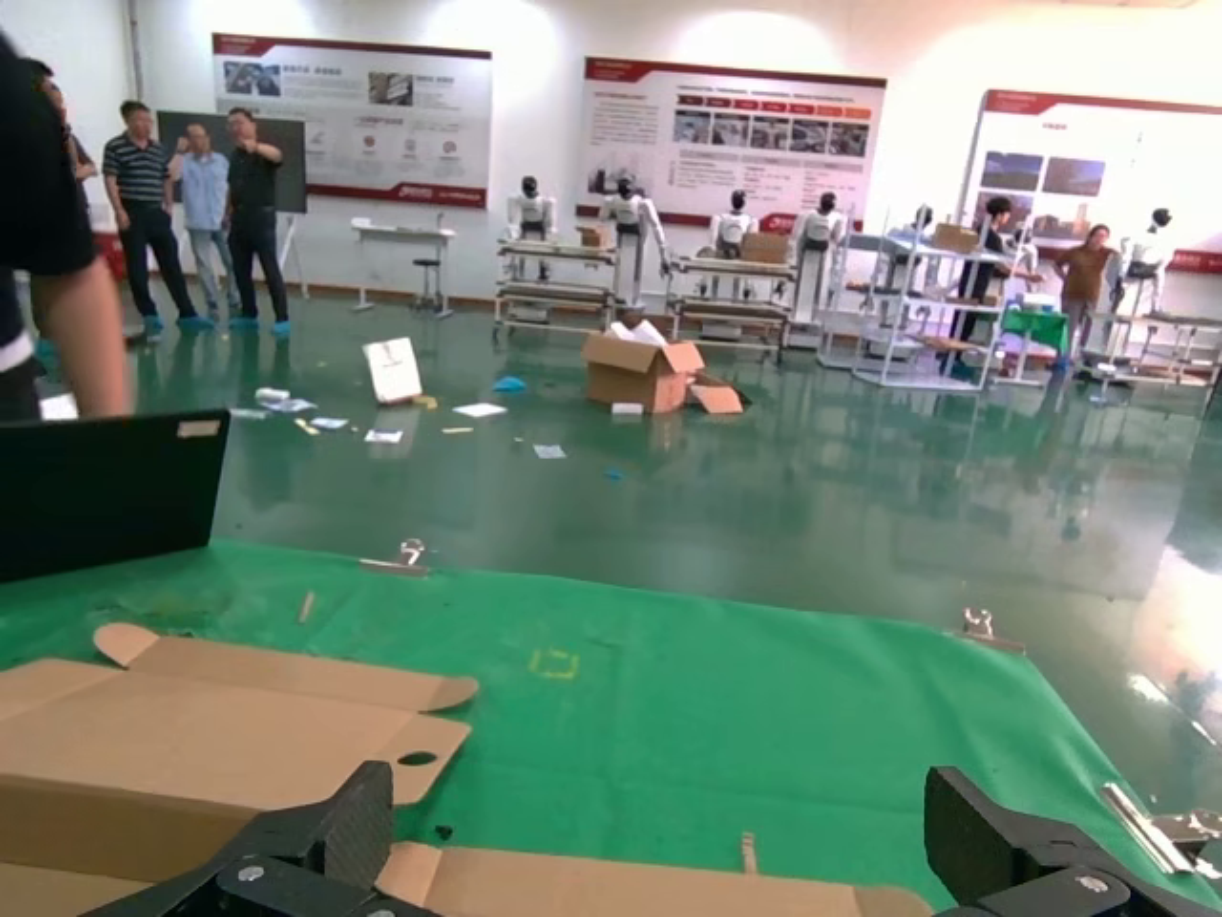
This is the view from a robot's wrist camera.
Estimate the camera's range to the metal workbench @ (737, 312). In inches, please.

211.3 in.

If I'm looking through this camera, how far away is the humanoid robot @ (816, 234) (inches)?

195.2 in.

